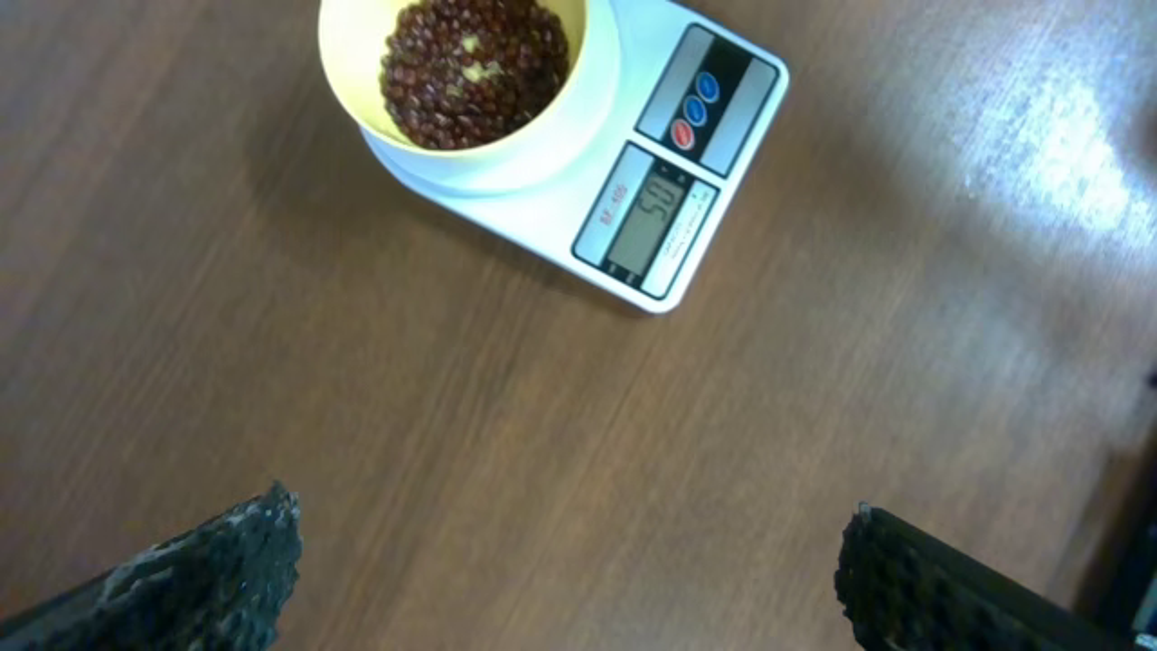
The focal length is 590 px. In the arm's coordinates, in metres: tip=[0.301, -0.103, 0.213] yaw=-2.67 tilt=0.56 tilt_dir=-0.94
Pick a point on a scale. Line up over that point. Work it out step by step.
Scale: pixel (608, 199)
Where the gripper would land: (618, 430)
Offset right in the image ≈ -0.004 m
Offset up in the image ≈ 0.120 m
Image right, in the arm's axes = (cos(yaw), sin(yaw)) = (cos(-2.67), sin(-2.67)) = (-0.891, -0.454)
Image up, in the arm's axes = (-sin(yaw), cos(yaw)) = (0.454, -0.891)
Move = offset right * image right + offset up * image up = -0.004 * (-0.891, -0.454) + 0.120 * (0.454, -0.891) = (0.058, -0.105) m
New position = tip + move = (0.301, -0.103) + (0.058, -0.105) = (0.359, -0.208) m
Distance to move = sqrt(0.058^2 + (-0.105)^2) = 0.120 m
Lined up already (within 0.02 m)? 0.120 >= 0.02, so no
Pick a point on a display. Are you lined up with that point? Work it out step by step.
Display: pixel (660, 196)
Where the gripper would land: (618, 430)
Offset right in the image ≈ 0.023 m
Offset up in the image ≈ 0.123 m
Image right, in the arm's axes = (cos(yaw), sin(yaw)) = (cos(-2.67), sin(-2.67)) = (-0.891, -0.454)
Image up, in the arm's axes = (-sin(yaw), cos(yaw)) = (0.454, -0.891)
Move = offset right * image right + offset up * image up = 0.023 * (-0.891, -0.454) + 0.123 * (0.454, -0.891) = (0.035, -0.120) m
New position = tip + move = (0.301, -0.103) + (0.035, -0.120) = (0.336, -0.223) m
Distance to move = sqrt(0.035^2 + (-0.120)^2) = 0.125 m
Lined up (within 0.02 m)? 0.125 >= 0.02, so no
